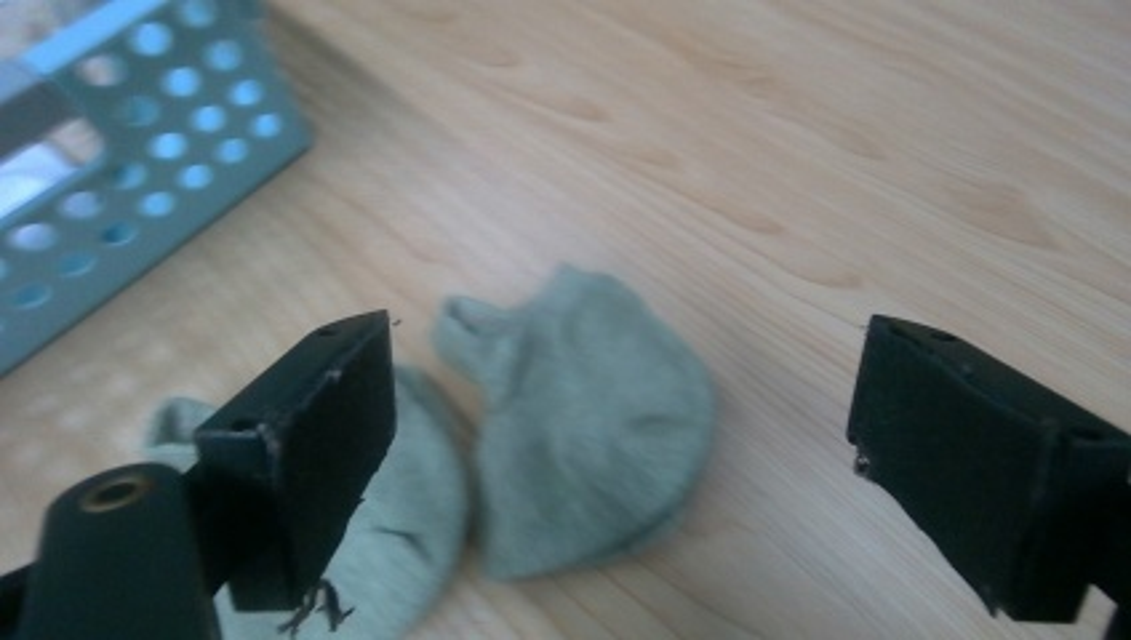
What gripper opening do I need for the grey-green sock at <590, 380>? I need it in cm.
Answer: About 6.4 cm across.
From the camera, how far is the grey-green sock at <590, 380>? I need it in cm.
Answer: Around 17.1 cm.
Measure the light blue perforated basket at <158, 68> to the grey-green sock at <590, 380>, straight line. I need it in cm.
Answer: About 15.1 cm, straight-line.
